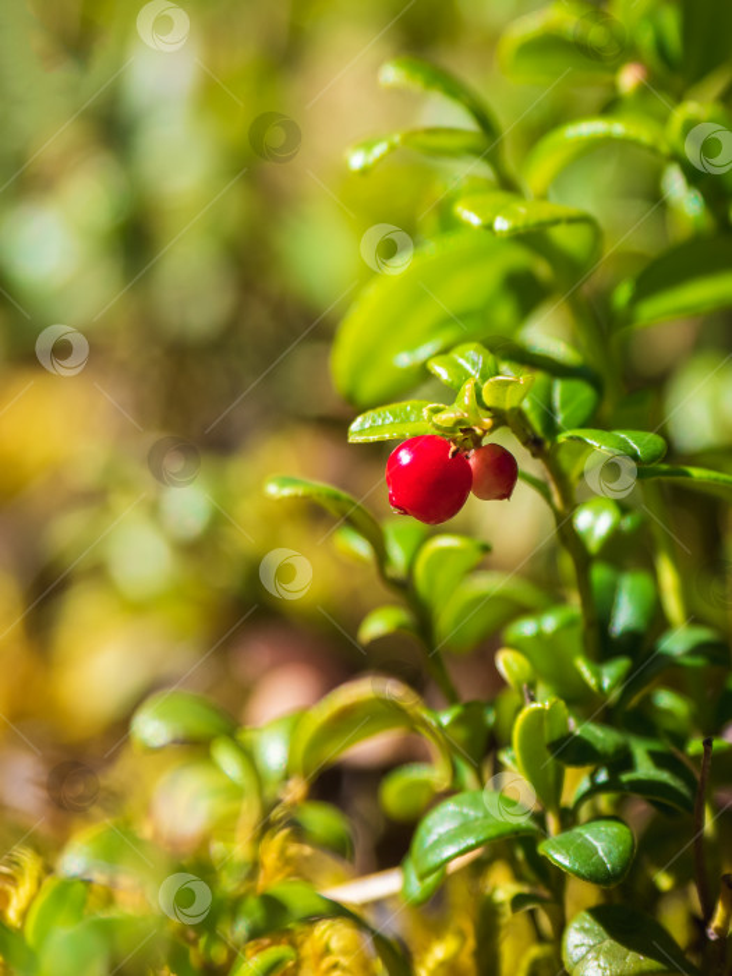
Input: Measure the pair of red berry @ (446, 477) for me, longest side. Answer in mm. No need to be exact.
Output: I make the pair of red berry @ (446, 477) about 11 millimetres.
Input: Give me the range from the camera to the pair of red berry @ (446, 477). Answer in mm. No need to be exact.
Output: Somewhere near 128 millimetres.
